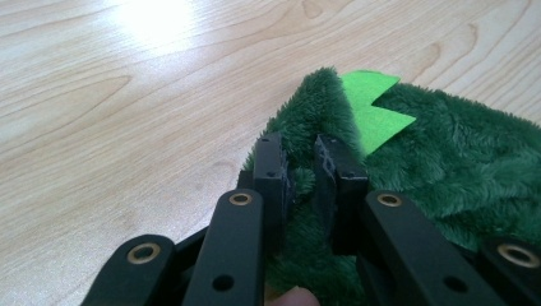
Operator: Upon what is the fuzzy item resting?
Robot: A light wood-grain surface
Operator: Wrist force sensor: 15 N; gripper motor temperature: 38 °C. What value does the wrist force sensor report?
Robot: The wrist force sensor reports 15 N.
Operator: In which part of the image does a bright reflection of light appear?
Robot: The upper left
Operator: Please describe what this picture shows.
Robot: A black two-fingered gripper is positioned at a fuzzy dark green item with bright green pointed trim, which lies on a light wood-grain surface.
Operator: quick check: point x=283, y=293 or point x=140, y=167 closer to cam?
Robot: point x=283, y=293
